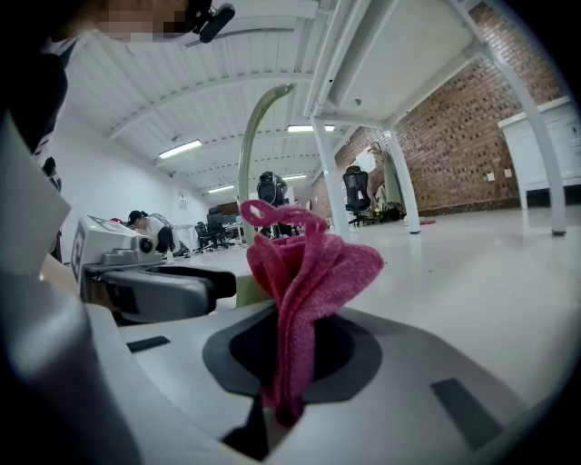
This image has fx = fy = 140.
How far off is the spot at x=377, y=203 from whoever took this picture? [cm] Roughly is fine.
~222 centimetres
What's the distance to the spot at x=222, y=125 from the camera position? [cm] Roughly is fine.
~260 centimetres
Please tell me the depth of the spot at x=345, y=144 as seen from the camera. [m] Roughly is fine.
~3.56 metres
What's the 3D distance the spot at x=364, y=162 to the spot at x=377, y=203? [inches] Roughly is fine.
~39 inches
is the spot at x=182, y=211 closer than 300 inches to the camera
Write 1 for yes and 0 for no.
1
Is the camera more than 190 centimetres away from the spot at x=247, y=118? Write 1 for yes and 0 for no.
1
